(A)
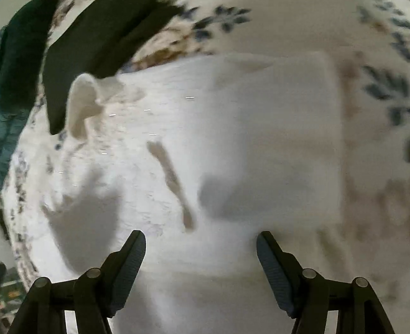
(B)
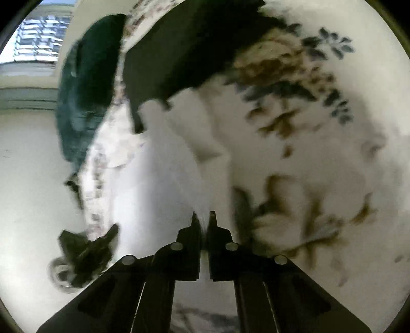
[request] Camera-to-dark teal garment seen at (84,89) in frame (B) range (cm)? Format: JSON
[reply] {"value_cm": 41.3}
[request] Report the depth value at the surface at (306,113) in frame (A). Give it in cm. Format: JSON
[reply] {"value_cm": 17.7}
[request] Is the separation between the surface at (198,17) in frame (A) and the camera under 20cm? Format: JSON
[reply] {"value": false}
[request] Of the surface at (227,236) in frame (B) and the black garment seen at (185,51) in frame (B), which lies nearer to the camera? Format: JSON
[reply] {"value": "surface at (227,236) in frame (B)"}
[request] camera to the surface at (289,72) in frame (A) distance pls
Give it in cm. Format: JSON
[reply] {"value_cm": 18.6}
